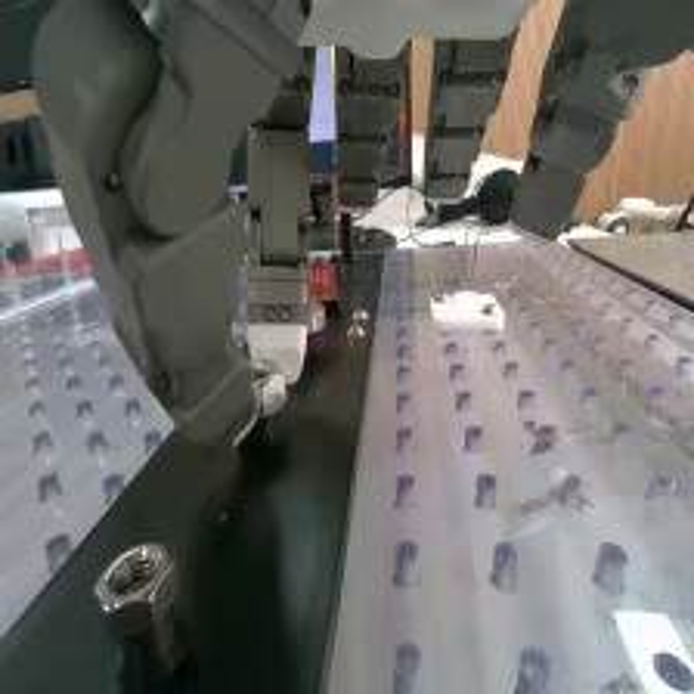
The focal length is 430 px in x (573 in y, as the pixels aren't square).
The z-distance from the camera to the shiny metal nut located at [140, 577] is 0.080 m.
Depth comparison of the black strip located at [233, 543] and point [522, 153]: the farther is point [522, 153].
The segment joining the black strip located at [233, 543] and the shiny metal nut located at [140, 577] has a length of 0.028 m.
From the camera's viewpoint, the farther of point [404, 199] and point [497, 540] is point [404, 199].
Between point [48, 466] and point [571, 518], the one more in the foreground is point [571, 518].
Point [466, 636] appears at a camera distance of 0.088 m.
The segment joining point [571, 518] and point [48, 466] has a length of 0.178 m.
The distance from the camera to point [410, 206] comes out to 1.195 m.
